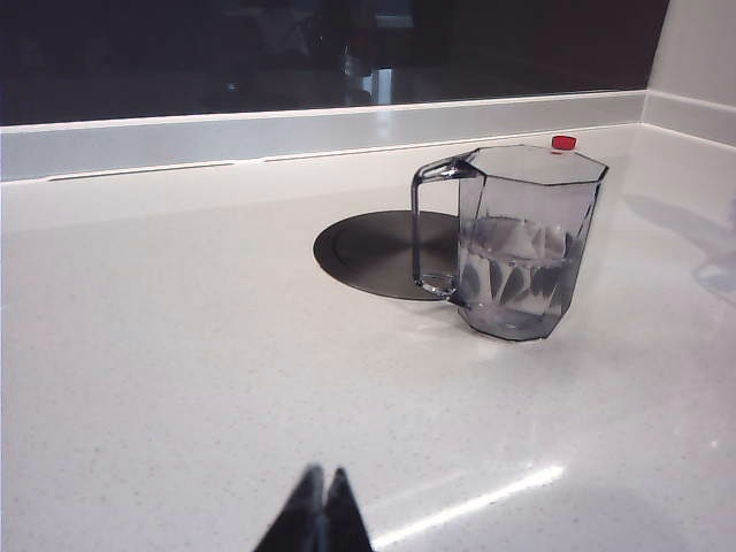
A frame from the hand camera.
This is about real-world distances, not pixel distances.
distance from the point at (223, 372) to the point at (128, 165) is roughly 16 in
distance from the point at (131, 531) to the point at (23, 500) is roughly 2 in
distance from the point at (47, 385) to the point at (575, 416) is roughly 11 in
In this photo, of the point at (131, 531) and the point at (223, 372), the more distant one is the point at (223, 372).
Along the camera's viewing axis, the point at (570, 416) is 10 in out.
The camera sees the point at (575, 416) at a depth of 10 in.
